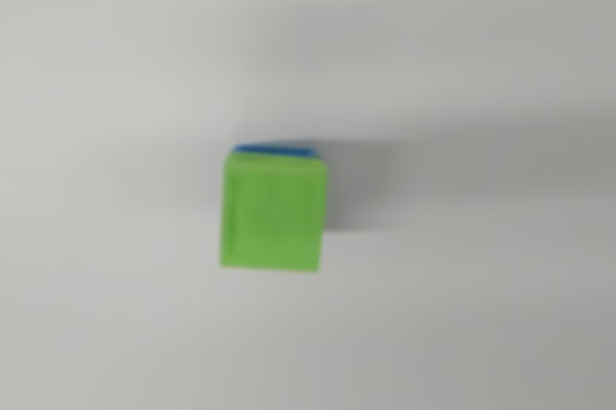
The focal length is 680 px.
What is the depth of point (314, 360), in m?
0.492
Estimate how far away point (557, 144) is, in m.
0.448
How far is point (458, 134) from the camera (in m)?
0.446
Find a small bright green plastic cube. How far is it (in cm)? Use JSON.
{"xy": [274, 192], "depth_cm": 35.2}
